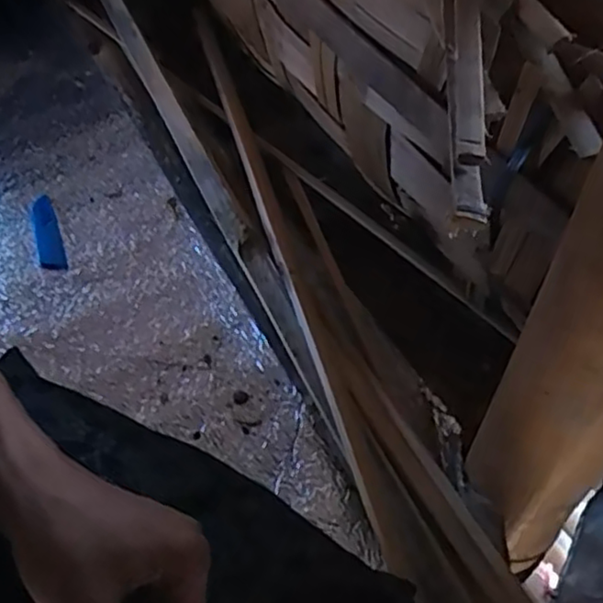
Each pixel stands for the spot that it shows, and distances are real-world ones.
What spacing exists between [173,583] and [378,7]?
380 mm

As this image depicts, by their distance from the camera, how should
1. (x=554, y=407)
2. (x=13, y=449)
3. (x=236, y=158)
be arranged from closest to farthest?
(x=13, y=449)
(x=554, y=407)
(x=236, y=158)

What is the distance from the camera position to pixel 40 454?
12.36 inches

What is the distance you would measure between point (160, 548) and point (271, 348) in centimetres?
28.6

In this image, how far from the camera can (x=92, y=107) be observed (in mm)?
765

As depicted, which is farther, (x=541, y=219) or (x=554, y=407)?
(x=541, y=219)

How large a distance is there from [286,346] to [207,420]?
9.0 cm

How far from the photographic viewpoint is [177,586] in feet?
0.995

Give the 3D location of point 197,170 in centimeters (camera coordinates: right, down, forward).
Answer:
(-10.4, -13.2, 66.8)

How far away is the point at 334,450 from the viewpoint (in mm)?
527

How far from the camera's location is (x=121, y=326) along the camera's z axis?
0.598 m

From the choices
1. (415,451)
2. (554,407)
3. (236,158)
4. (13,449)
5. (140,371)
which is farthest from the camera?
(236,158)

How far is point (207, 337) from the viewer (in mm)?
593

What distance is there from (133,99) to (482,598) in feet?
2.000

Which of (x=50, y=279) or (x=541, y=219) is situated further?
(x=50, y=279)

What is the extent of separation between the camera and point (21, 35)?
820mm

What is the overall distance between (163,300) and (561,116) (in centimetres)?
38.1

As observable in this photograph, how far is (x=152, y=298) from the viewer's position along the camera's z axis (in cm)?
61.6

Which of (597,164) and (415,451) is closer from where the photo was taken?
(597,164)

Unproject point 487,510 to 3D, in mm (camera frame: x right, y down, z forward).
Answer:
(126, 141, 453)

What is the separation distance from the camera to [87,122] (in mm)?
751

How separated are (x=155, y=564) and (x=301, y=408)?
261mm

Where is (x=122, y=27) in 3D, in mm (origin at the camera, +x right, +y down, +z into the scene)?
(-216, -331, 798)
